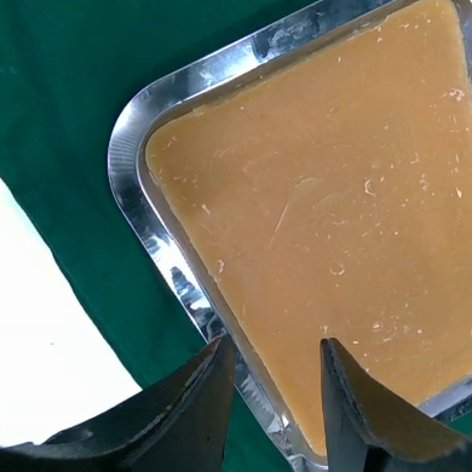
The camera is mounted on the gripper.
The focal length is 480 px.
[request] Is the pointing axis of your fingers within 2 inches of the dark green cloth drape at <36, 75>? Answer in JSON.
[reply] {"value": false}
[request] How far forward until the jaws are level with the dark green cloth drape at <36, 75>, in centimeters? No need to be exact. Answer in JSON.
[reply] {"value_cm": 9}
